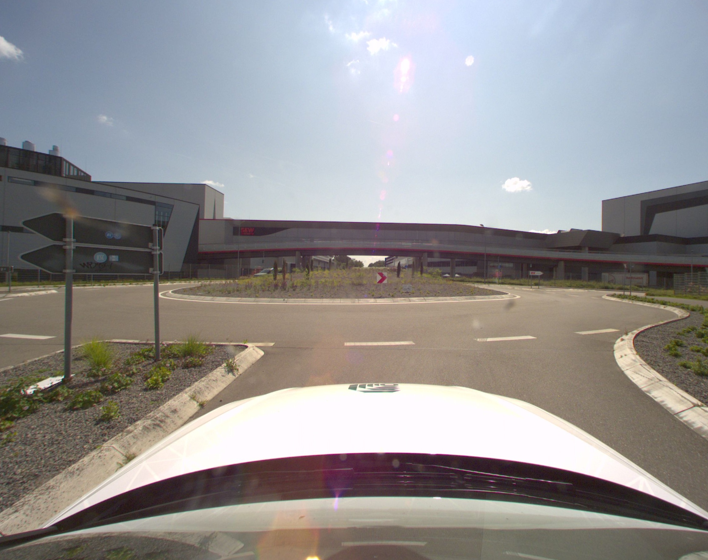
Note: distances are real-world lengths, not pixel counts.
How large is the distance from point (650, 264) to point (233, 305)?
2478 inches

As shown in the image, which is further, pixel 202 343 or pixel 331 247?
pixel 331 247

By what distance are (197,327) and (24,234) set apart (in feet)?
166

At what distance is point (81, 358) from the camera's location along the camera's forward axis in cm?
512

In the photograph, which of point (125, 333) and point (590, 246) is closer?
point (125, 333)

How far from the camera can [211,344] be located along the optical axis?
5.56m

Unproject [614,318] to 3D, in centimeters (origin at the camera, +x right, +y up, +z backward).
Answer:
(874, -127, -984)

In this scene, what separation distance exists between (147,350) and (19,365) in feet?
5.04

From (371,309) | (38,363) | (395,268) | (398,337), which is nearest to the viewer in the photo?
(38,363)

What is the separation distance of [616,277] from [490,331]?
255 feet

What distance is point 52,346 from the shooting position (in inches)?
246

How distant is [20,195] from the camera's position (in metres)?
40.5

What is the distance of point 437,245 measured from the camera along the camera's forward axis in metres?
57.2

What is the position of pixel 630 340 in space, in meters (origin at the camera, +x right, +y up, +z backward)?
(5.73, -1.23, -6.07)

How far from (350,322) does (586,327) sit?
21.5ft

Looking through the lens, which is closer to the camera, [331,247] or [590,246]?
[331,247]

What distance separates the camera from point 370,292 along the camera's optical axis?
15.4m

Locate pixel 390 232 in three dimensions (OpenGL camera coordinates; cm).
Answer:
(858, 1085, -7009)

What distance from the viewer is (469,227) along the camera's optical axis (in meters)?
69.1

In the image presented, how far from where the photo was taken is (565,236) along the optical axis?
7537 cm

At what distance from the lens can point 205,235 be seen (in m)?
70.8

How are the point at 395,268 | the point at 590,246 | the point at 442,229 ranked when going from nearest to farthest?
the point at 395,268
the point at 442,229
the point at 590,246

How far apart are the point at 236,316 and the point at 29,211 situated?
5008 cm
